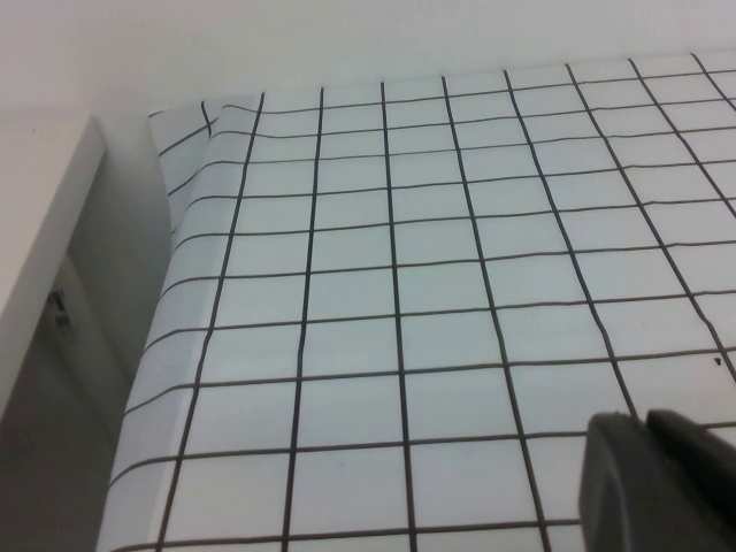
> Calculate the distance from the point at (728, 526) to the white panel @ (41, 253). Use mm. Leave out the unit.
448
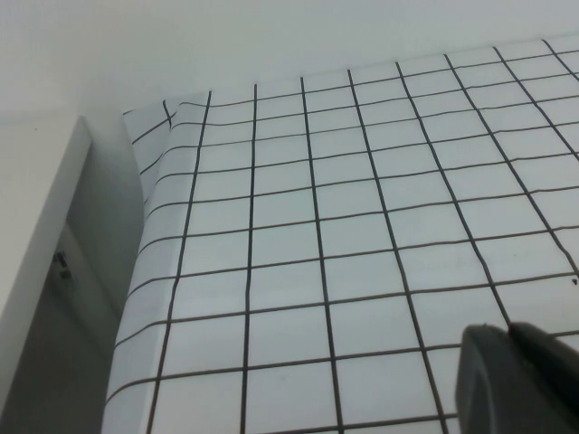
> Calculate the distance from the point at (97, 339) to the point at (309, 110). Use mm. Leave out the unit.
419
